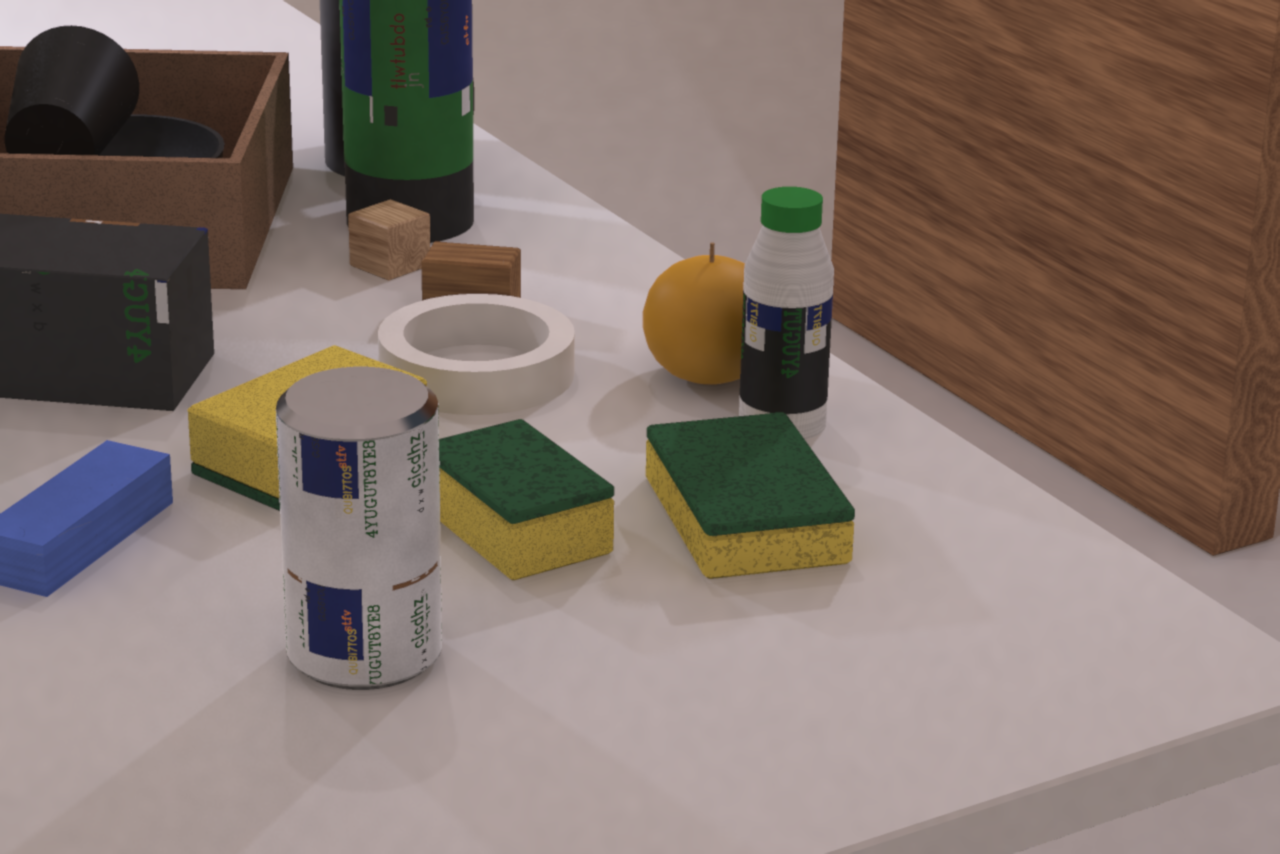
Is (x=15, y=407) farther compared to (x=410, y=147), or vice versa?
(x=410, y=147)

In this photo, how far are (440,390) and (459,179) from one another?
0.248 metres

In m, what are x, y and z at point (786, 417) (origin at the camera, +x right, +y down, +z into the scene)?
(0.071, -0.005, 1.328)

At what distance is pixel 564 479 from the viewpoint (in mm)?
1247

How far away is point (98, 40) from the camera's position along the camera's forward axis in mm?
1594

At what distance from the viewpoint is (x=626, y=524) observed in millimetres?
1285

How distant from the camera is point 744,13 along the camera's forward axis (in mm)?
4190

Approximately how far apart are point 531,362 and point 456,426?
0.168 ft

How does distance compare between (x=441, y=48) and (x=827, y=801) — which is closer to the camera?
(x=827, y=801)

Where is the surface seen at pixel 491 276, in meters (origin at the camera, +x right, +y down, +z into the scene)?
(-0.080, -0.081, 1.484)

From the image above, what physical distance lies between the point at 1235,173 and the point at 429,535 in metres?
1.499

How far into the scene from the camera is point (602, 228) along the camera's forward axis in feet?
5.349

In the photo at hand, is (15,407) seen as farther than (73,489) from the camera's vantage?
Yes

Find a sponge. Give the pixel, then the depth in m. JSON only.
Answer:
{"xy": [523, 500], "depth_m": 1.228}

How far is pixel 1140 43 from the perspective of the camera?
2544 mm

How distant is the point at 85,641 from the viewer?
1.177m

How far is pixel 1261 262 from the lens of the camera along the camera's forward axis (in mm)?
2484

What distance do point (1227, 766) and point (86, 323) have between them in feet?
1.979
